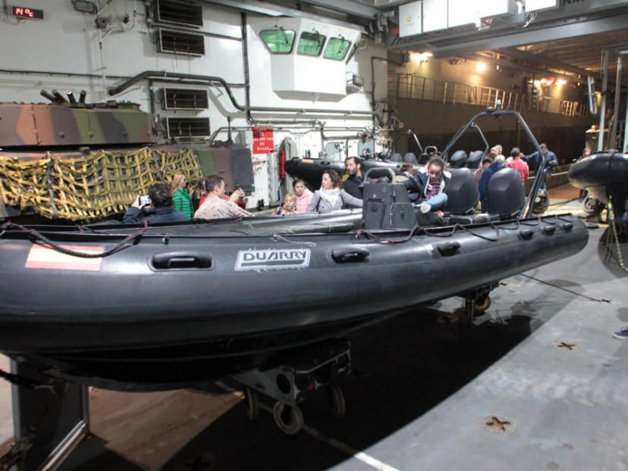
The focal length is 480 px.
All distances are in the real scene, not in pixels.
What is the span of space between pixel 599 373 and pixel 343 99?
11.5 m

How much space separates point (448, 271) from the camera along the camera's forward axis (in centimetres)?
286

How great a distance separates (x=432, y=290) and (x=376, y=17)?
12.5 meters

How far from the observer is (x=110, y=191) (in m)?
6.11

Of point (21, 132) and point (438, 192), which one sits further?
point (21, 132)

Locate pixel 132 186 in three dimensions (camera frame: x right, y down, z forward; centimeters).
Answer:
(-247, -66, 639)

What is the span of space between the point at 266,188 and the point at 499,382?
349 inches

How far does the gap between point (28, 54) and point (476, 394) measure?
832cm

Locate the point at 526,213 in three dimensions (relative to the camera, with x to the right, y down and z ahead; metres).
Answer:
(1.97, -0.21, 4.51)

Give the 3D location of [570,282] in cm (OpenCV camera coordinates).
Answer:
(275, 51, 524)

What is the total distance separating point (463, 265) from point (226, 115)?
866 cm

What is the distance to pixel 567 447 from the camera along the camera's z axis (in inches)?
97.6

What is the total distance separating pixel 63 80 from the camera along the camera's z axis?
26.4 ft

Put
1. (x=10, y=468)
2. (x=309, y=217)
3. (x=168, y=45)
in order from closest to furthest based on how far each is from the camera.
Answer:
(x=10, y=468), (x=309, y=217), (x=168, y=45)

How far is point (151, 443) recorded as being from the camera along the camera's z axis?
2.60 m

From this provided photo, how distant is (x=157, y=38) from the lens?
9235mm

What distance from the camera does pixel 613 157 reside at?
20.7 feet

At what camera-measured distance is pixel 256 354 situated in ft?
8.19

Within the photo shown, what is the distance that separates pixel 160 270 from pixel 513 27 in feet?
40.4

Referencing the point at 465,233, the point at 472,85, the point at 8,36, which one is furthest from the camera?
the point at 472,85

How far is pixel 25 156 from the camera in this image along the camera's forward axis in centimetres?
544

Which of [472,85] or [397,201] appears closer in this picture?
[397,201]
